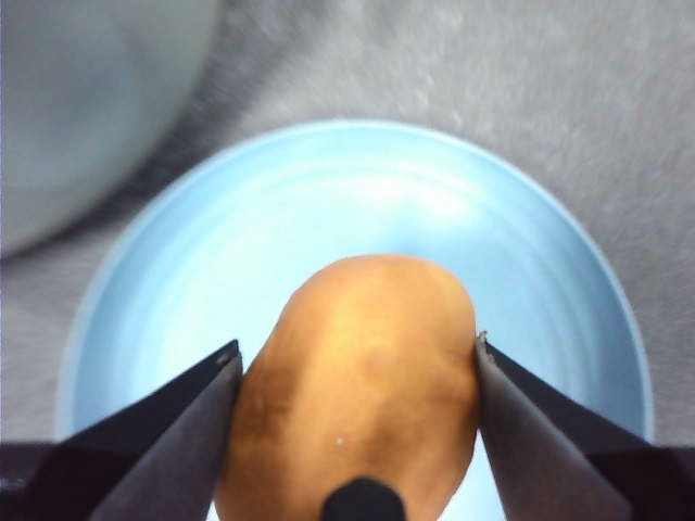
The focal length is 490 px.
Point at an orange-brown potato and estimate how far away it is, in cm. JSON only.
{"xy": [361, 385], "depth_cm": 9.7}
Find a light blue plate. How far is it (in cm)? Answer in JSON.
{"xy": [203, 270], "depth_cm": 20.0}
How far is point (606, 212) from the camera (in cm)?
21.2
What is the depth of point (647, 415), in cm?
16.8
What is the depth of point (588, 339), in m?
0.189
